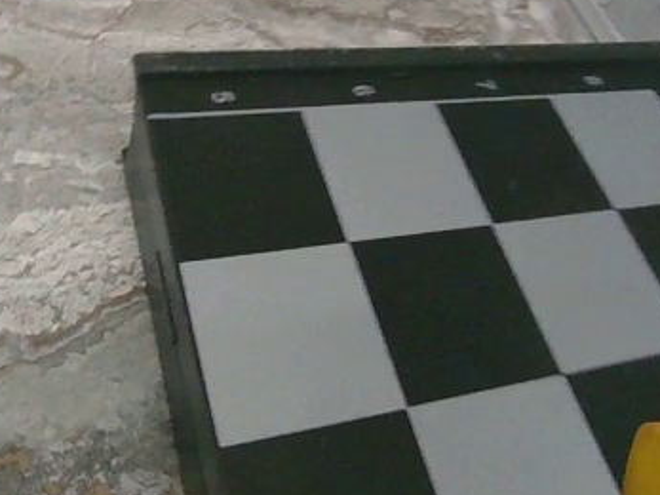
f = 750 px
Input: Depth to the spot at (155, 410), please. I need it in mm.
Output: ~182 millimeters
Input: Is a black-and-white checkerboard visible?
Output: yes
